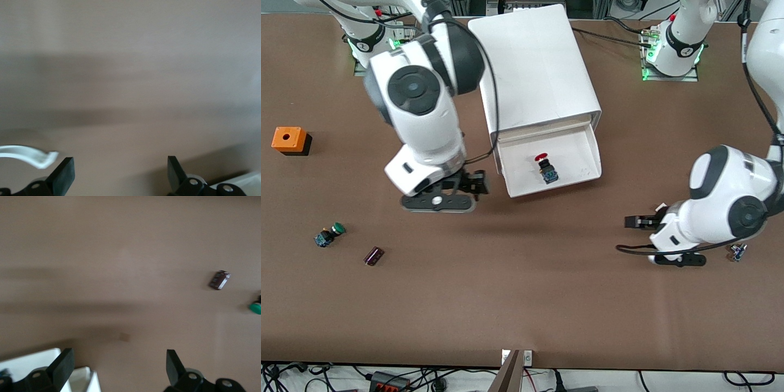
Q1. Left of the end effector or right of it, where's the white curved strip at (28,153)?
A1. Left.

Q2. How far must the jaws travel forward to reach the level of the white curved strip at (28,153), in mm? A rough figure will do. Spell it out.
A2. One hundred twelve millimetres.

